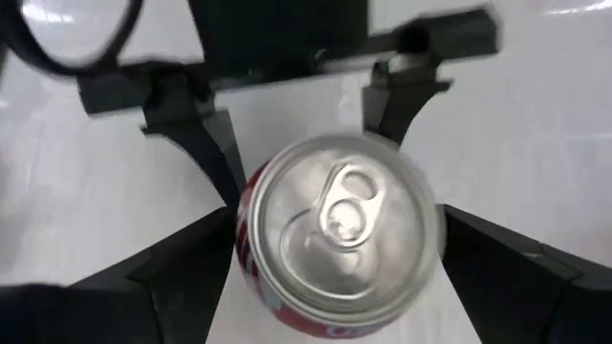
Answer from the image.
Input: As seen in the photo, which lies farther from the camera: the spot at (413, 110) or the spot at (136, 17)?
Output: The spot at (136, 17).
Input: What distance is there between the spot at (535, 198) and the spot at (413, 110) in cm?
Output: 15.2 centimeters.
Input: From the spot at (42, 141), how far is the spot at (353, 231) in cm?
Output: 23.4 centimeters.
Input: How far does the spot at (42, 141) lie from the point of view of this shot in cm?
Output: 21.1 centimeters.
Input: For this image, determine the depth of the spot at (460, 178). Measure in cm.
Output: 22.6 centimeters.
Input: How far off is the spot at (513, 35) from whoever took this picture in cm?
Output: 27.5 centimeters.
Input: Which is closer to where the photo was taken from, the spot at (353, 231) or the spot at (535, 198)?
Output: The spot at (353, 231).
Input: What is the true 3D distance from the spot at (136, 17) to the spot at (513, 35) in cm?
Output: 32.3 centimeters.
